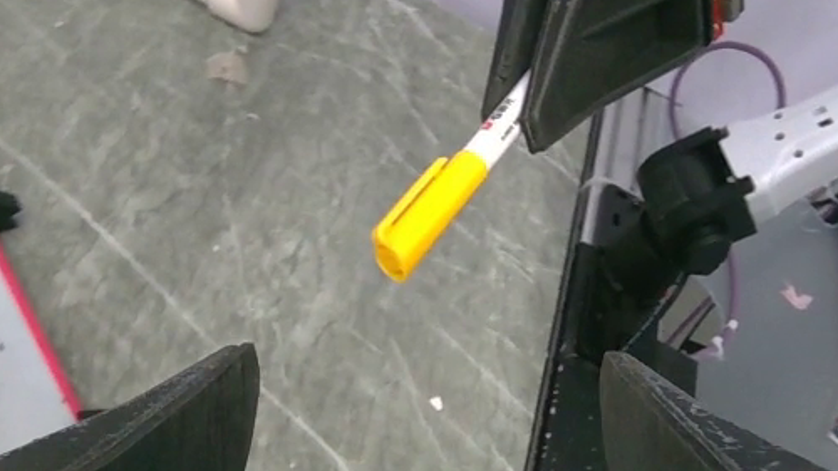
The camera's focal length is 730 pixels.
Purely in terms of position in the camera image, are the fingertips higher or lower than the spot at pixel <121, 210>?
Lower.

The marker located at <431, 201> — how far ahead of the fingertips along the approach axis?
Around 2.2in.

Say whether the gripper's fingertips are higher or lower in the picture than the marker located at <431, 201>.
Lower.

